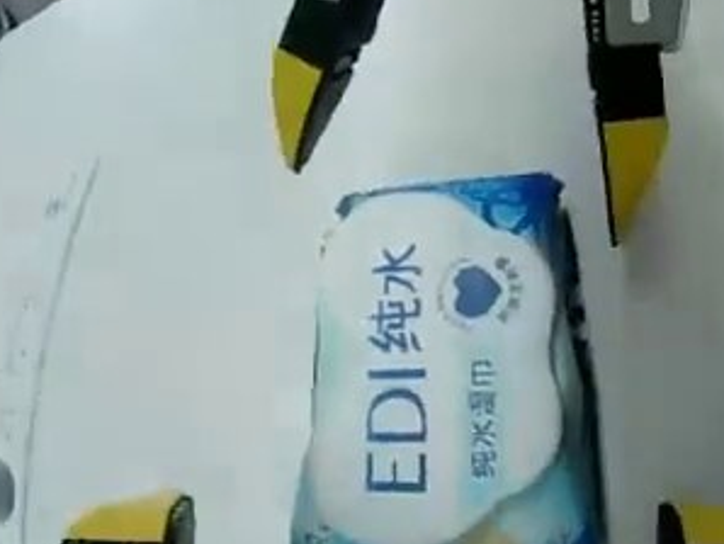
is pixel (178, 358) more distant from the lens than pixel (129, 10)
(Y/N)
Answer:
N
Need depth of pixel (504, 423) from the camera. Give it in centimeters. Number only.
Answer:
13.6
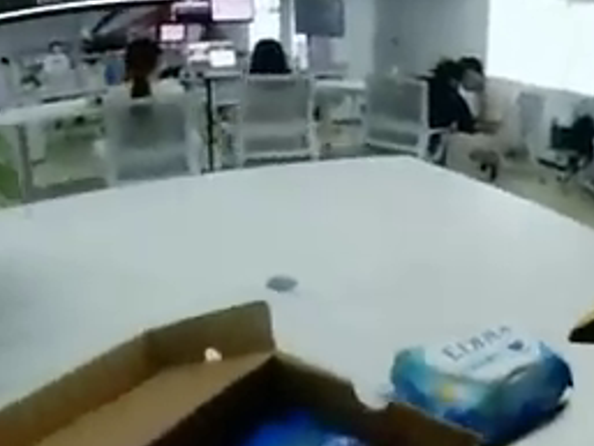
is pixel (297, 15) more distant from the lens than pixel (273, 183)
(Y/N)
Answer:
Y
Need depth of pixel (190, 340) from the camera. Give it in centimeters. Number only.
Answer:
40.0
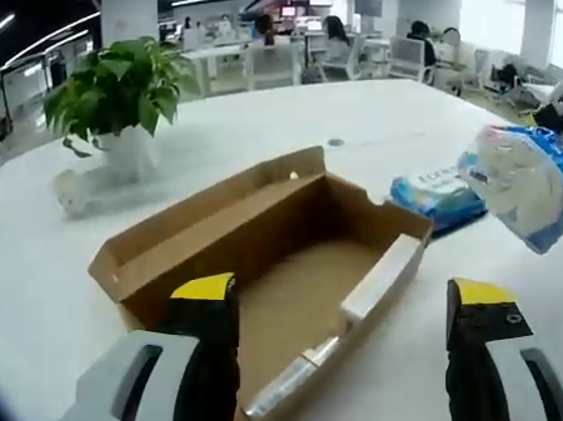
is pixel (372, 360) more distant from the lens than pixel (197, 14)
(Y/N)
Answer:
N
Need depth of pixel (327, 3) from the camera. Give it in centimeters. Number only.
Answer:
263.4
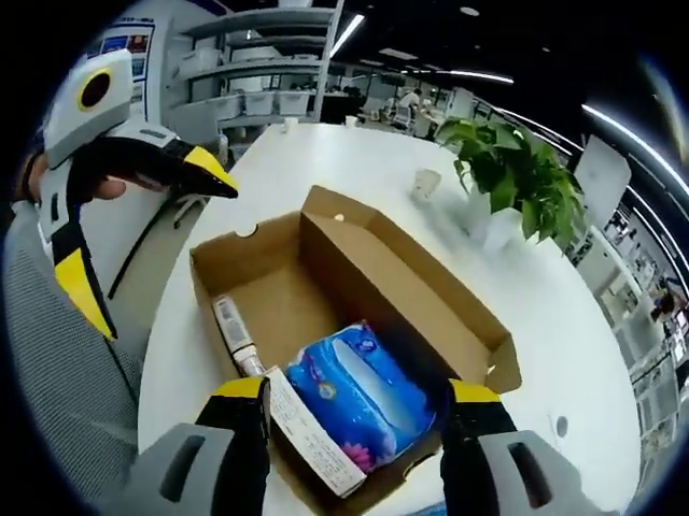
is pixel (411, 341) more distant from the lens than pixel (166, 234)
(Y/N)
Answer:
N
Need depth of pixel (176, 183) from the camera. Give it in centimeters. Number only.
Answer:
11.1
